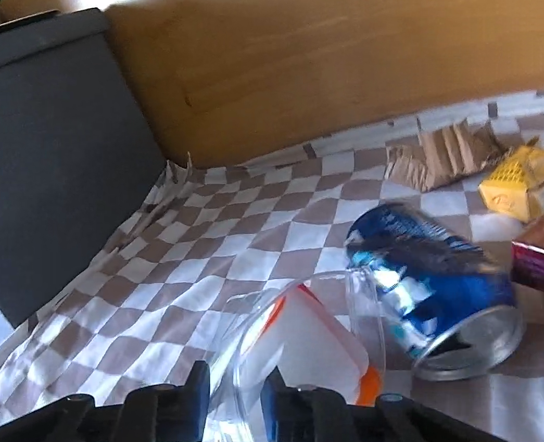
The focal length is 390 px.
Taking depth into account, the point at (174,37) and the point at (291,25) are 0.171 metres apart.
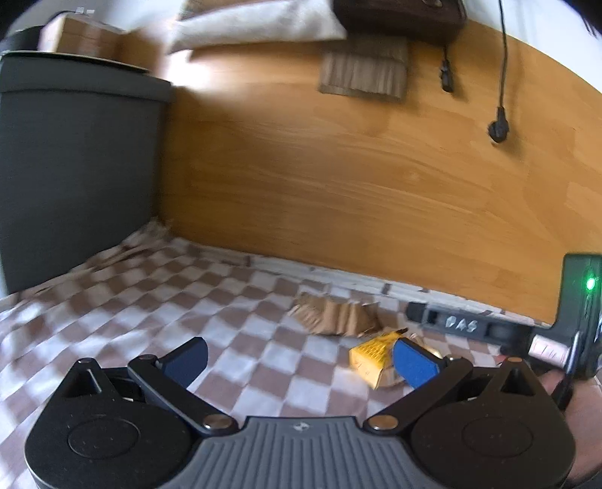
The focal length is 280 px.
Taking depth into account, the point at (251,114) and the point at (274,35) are 0.150 metres apart.
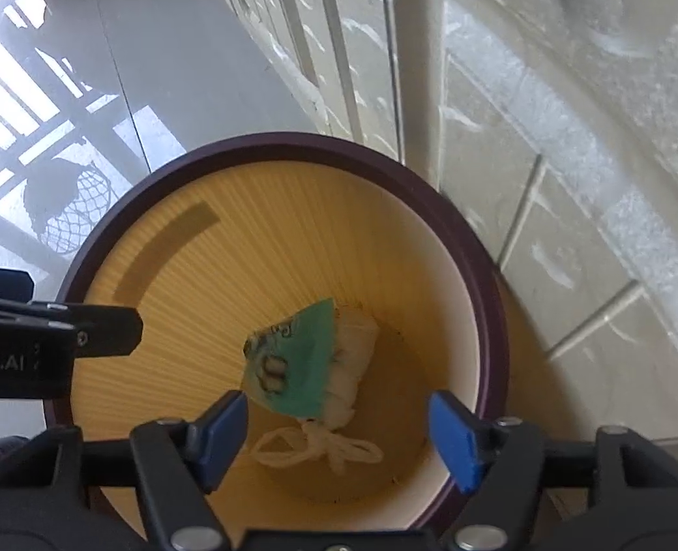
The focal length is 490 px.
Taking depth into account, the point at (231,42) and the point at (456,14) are 0.624 metres apart.
